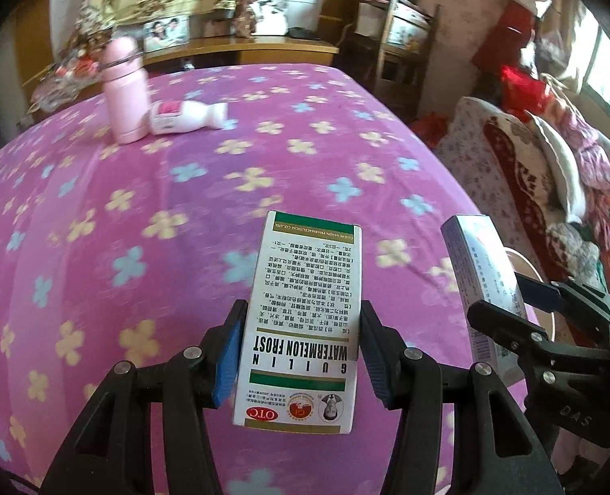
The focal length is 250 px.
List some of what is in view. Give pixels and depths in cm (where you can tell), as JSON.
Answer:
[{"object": "small white bottle", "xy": [187, 117], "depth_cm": 27.7}, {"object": "silver medicine box", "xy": [481, 274], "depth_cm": 12.1}, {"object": "purple flowered bedspread", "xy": [185, 209], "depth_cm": 22.9}, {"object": "white bin", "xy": [547, 327]}, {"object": "pink flask", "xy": [125, 97], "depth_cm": 22.4}]

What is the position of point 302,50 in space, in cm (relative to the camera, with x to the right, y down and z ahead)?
(-1.0, -106.6, 102.6)

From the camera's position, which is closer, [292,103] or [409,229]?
[409,229]

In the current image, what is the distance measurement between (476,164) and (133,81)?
1022 mm

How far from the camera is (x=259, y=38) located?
3.321 ft

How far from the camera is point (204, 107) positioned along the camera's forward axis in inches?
11.26

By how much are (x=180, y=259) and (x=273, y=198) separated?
11.2 centimetres

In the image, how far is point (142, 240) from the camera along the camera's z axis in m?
0.201

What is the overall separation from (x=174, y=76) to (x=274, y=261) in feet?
2.147

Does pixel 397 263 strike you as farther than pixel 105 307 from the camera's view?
Yes

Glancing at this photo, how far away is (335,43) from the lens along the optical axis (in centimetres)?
122.6

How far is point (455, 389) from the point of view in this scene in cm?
6.1

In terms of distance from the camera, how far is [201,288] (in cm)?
18.7

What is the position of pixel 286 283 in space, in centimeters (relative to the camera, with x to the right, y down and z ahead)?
(-0.8, 1.6, 10.6)

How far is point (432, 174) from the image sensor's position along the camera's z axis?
0.334 m

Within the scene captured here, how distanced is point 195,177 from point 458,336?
0.322 m

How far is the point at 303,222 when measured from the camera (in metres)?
0.120

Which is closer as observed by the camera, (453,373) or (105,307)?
(453,373)
